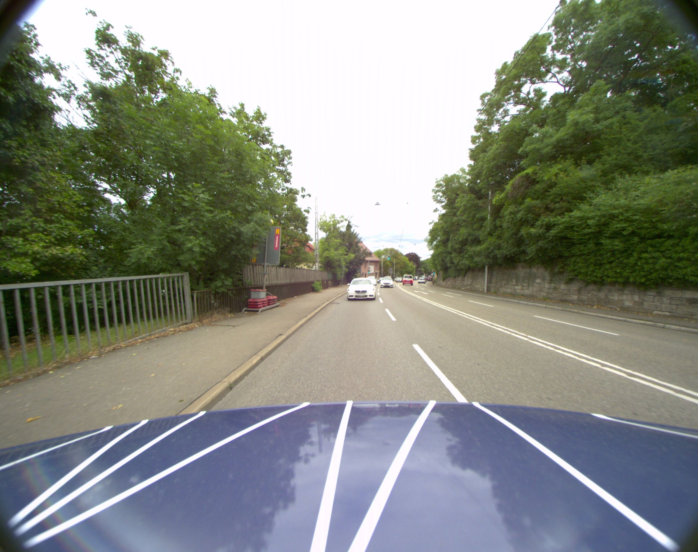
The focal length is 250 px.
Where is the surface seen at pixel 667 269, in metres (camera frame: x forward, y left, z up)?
(8.74, -11.31, 0.31)

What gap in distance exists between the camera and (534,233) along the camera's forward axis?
13.7 metres

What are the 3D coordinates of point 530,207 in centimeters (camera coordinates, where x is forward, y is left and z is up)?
(1436, -1058, 419)

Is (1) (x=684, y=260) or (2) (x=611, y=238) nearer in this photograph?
(1) (x=684, y=260)

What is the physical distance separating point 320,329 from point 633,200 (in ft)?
42.8

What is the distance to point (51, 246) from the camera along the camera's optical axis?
5.10m

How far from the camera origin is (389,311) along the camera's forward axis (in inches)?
451

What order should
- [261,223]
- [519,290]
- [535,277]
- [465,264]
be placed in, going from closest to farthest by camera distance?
[261,223], [535,277], [519,290], [465,264]

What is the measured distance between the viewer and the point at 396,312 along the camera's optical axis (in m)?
11.1

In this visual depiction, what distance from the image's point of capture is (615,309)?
10953 millimetres

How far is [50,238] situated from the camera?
5037 mm

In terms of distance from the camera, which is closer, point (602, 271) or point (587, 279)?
point (602, 271)

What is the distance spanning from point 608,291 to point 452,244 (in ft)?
60.8

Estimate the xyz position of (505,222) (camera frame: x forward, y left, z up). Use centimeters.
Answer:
(1833, -1160, 422)

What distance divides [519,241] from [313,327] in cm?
1612

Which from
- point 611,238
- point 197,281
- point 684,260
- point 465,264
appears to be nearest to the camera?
point 197,281

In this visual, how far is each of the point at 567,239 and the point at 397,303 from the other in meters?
9.41

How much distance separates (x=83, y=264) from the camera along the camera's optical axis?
5724 millimetres

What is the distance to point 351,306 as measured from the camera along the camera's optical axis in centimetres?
1368

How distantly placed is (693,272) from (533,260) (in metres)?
8.20

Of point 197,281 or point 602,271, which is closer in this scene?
point 197,281

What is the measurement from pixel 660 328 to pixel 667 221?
4061 millimetres

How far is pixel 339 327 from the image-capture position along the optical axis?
8.11 meters
